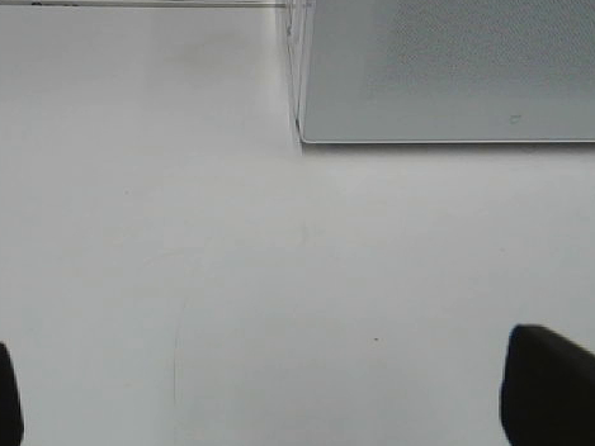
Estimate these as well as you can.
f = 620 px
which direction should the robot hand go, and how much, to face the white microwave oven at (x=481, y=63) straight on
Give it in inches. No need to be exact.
right: 7 / up: 1

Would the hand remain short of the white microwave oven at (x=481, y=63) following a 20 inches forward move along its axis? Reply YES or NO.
NO

